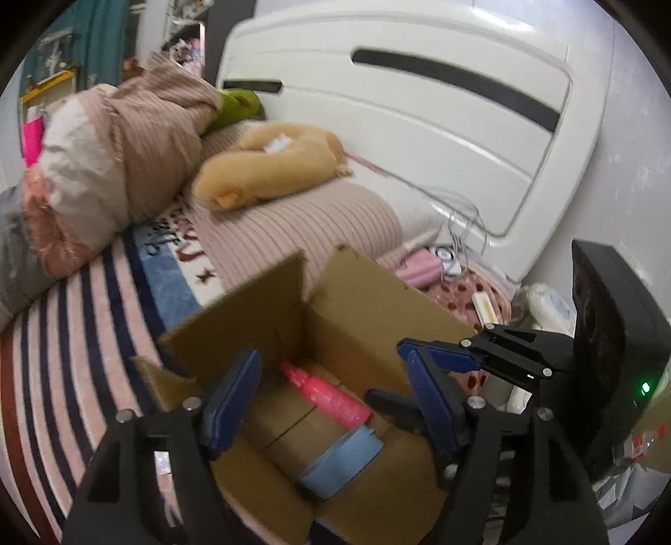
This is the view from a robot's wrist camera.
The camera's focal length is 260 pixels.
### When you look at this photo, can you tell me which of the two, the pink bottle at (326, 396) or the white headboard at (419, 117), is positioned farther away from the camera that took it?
The white headboard, by depth.

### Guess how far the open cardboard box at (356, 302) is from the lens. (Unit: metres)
About 0.23 m.

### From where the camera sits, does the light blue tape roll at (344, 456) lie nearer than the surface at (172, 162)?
yep

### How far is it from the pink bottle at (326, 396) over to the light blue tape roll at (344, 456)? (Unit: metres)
Approximately 0.09 m.

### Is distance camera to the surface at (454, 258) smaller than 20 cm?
nope

